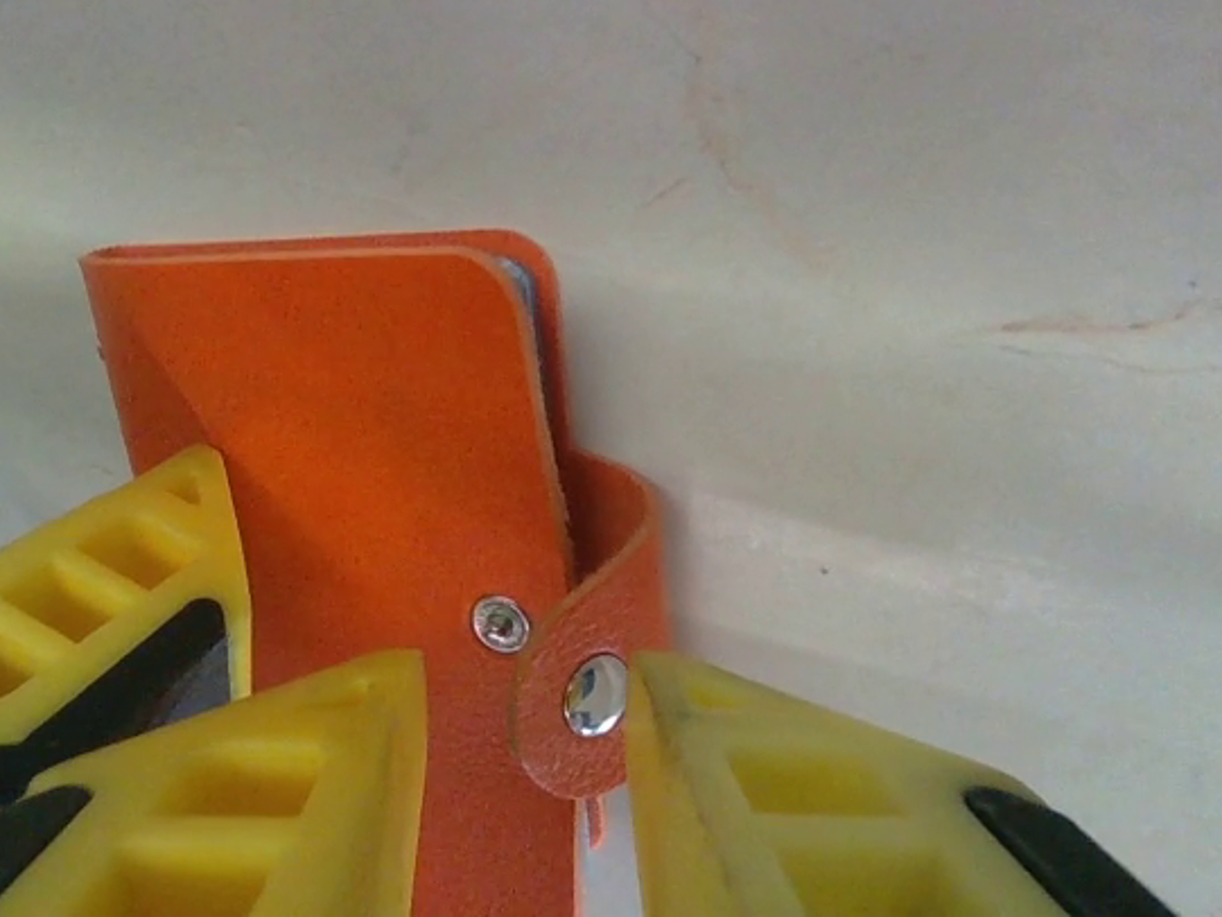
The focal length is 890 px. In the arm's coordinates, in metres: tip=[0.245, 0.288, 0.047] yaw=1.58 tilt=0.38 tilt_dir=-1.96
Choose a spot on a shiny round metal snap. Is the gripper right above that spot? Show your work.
Shiny round metal snap: pixel (595, 703)
Where the gripper would land: (554, 639)
Gap right in the picture: about 0.005 m
Gap up in the picture: about -0.011 m
Picture right, in the arm's axes = (cos(yaw), sin(yaw)) = (cos(1.58), sin(1.58)) = (-0.009, 1.000)
Picture up, in the arm's axes = (-sin(yaw), cos(yaw)) = (-1.000, -0.009)
Move = gap right * picture right + gap up * picture up = 0.005 * (-0.009, 1.000) + (-0.011) * (-1.000, -0.009) = (0.011, 0.005) m
New position = tip + move = (0.245, 0.288) + (0.011, 0.005) = (0.256, 0.293) m
Length of the move = sqrt(0.011^2 + 0.005^2) = 0.012 m
Lined up (within 0.02 m)? 0.012 < 0.02, so yes
